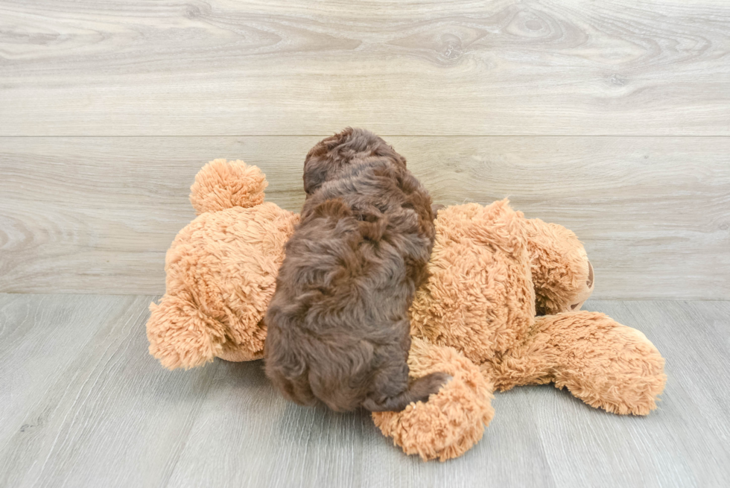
Q1. Less than 410 mm between the lens and the tan teddy bear seen at (445, 308)? Write 1 for yes and 0 for no.
A1. 0

Q2. Is the gap between the camera and the brown puppy seen at (352, 280) smaller than 300 mm? Write 1 for yes and 0 for no.
A2. 0

Q3. Give an estimate of the distance between the spot at pixel (561, 158) and the tan teddy bear seen at (445, 308).
A3. 269 mm.

Q4. i need the depth for the spot at pixel (650, 191)
A4. 731 mm.

Q5. Is the spot at pixel (514, 404) in front of the spot at pixel (561, 158), as seen from the camera? Write 1 for yes and 0 for no.
A5. 1

Q6. From where this photo was taken, how far away is the spot at pixel (216, 101)?
A6. 706 mm.

